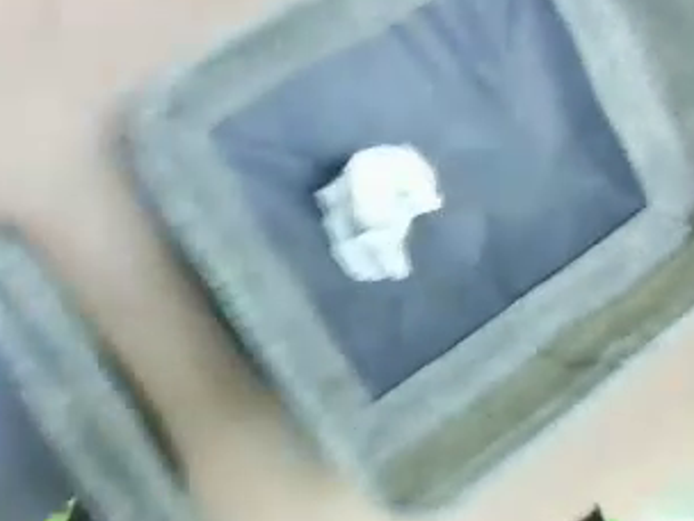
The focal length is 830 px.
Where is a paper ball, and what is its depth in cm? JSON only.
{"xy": [377, 211], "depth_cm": 35.3}
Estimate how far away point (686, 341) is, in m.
0.48
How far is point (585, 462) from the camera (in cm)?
47.2
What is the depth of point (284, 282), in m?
0.40
